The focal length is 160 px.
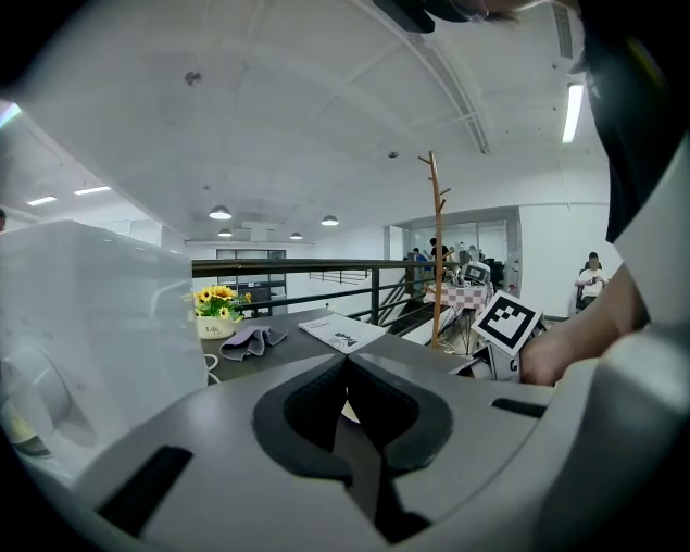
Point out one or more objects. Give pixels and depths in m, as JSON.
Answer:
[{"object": "grey cloth", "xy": [252, 339], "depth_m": 0.406}, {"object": "sunflower pot", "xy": [217, 313], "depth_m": 0.425}, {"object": "paper", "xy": [342, 333], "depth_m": 0.529}]

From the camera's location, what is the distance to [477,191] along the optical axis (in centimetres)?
273.9

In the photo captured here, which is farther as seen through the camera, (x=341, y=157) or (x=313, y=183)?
(x=313, y=183)

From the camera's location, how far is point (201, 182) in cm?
299.8

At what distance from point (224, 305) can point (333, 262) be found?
677mm

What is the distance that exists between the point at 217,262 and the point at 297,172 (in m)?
4.106

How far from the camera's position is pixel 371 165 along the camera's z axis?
12.022 feet

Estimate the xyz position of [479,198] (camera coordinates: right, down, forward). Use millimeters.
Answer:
(2842, -1645, 2735)

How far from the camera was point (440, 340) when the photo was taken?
6.101 ft

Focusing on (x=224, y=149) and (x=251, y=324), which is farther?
(x=224, y=149)

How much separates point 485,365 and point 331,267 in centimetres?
93.0

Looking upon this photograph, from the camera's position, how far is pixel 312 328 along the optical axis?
564mm

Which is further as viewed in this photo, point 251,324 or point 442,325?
point 442,325

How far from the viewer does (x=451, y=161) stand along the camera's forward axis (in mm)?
2971

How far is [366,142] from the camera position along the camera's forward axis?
2.892 m

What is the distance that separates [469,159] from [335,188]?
367.8cm

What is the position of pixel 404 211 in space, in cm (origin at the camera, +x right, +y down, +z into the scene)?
(158.5, -171.9, 408.3)

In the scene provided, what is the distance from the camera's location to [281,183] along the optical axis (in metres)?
4.079
